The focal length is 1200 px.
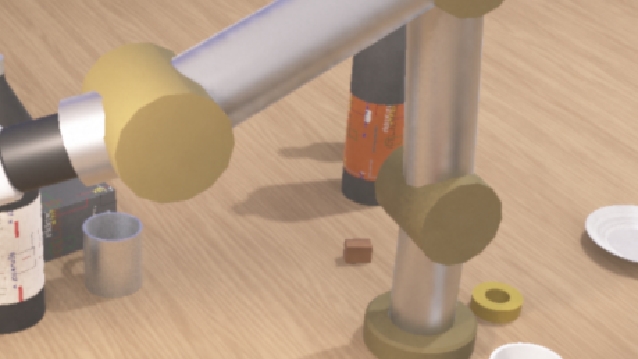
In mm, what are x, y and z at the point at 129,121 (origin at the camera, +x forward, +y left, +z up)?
(971, 149, 45)

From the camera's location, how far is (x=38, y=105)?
74.08 inches

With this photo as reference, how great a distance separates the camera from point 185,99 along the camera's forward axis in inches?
38.65

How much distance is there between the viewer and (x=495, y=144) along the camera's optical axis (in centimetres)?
188.5

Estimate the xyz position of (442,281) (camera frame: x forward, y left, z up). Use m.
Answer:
(1.316, -0.136, -0.113)

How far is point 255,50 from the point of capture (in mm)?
1042

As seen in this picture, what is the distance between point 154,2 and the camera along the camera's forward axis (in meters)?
2.314

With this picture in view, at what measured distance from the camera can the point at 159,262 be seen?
1.512m

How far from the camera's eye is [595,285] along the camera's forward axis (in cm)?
153.1

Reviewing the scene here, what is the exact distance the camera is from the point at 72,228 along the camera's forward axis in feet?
4.926

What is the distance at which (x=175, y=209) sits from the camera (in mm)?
1631
